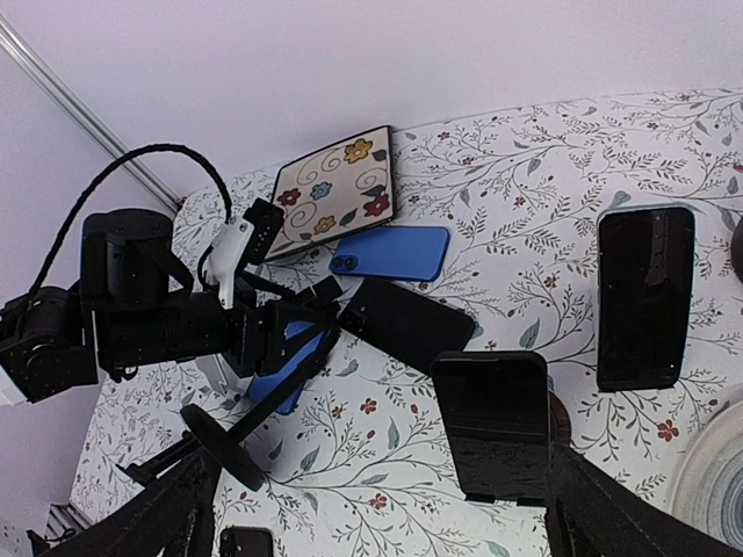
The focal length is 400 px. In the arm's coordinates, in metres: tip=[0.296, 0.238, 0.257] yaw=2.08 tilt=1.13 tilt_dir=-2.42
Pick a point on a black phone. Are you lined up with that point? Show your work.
Black phone: pixel (491, 393)
Spot straight below the gripper: (504, 502)
Error right in the picture: about 0.014 m (as if seen from straight overhead; perspective puts the point's pixel left of the landing spot)
Error up in the picture: about 0.061 m
Picture right, in the arm's axes = (cos(yaw), sin(yaw)) = (cos(2.08), sin(2.08)) = (-0.487, 0.873)
Picture up, in the arm's axes = (-sin(yaw), cos(yaw)) = (-0.873, -0.487)
Move = error right * picture right + error up * picture up = 0.014 * (-0.487, 0.873) + 0.061 * (-0.873, -0.487) = (-0.060, -0.017) m
Goal = tip + move = (0.296, 0.238) + (-0.060, -0.017) = (0.236, 0.221) m
Distance to move = sqrt((-0.060)^2 + (-0.017)^2) = 0.062 m
Lined up (within 0.02 m)? 0.062 >= 0.02, so no
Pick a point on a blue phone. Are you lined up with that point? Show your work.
Blue phone: pixel (388, 252)
Spot straight below the gripper: (504, 502)
Error right in the picture: about -0.089 m
Error up in the picture: about 0.288 m
Picture right, in the arm's axes = (cos(yaw), sin(yaw)) = (cos(2.08), sin(2.08)) = (-0.487, 0.873)
Picture up, in the arm's axes = (-sin(yaw), cos(yaw)) = (-0.873, -0.487)
Move = error right * picture right + error up * picture up = -0.089 * (-0.487, 0.873) + 0.288 * (-0.873, -0.487) = (-0.208, -0.218) m
Goal = tip + move = (0.296, 0.238) + (-0.208, -0.218) = (0.088, 0.020) m
Distance to move = sqrt((-0.208)^2 + (-0.218)^2) = 0.301 m
Lined up (within 0.02 m)? 0.301 >= 0.02, so no
